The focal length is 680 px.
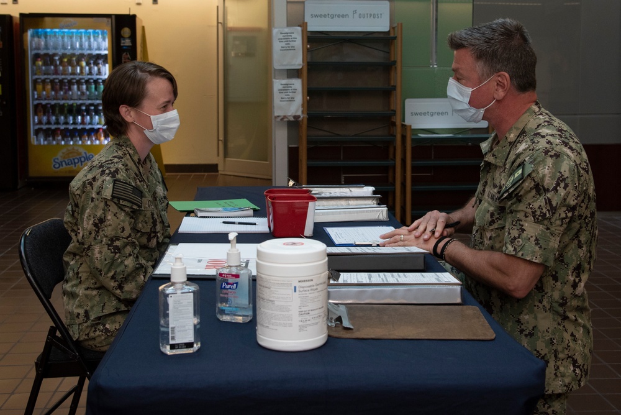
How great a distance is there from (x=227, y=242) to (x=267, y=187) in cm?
127

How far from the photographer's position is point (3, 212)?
7.62 metres

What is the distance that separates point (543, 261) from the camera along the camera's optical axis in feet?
5.89

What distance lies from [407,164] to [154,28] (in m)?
5.74

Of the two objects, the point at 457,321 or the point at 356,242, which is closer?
the point at 457,321

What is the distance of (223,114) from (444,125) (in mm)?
4702

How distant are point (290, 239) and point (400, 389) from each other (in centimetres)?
37

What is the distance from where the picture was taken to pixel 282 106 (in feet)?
22.7

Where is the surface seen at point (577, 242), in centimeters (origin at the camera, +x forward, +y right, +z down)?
(194, 76, 10)

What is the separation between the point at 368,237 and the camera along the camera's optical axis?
2.40 meters

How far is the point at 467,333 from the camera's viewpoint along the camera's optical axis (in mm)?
1471

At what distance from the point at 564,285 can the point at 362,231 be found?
828 mm

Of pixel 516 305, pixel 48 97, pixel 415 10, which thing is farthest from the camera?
pixel 48 97

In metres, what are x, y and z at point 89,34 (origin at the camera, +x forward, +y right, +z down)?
(9.48, -3.10, -2.42)

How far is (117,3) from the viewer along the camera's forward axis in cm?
1066

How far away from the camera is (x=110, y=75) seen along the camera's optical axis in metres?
2.66

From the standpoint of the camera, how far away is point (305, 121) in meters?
6.95

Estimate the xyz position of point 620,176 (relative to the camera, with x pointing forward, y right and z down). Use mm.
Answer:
(7730, 3536, -351)

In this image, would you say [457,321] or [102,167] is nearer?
[457,321]

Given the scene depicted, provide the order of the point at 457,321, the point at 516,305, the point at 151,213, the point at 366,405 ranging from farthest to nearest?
the point at 151,213 → the point at 516,305 → the point at 457,321 → the point at 366,405

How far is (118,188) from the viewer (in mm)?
2221

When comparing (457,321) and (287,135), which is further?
(287,135)

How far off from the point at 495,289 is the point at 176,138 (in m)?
9.55
